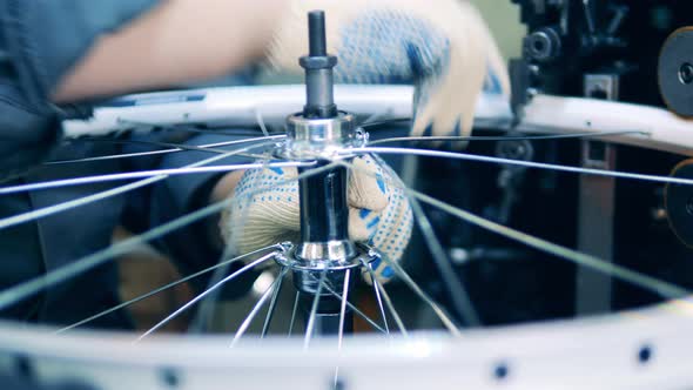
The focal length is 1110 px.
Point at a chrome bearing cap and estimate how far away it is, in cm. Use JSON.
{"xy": [320, 136], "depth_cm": 57.9}
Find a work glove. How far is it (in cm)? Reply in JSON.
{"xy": [282, 213], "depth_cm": 69.6}
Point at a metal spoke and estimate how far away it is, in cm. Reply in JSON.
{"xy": [508, 138], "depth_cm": 64.9}
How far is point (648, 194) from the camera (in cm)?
82.6
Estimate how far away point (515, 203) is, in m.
0.992
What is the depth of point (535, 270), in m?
1.041
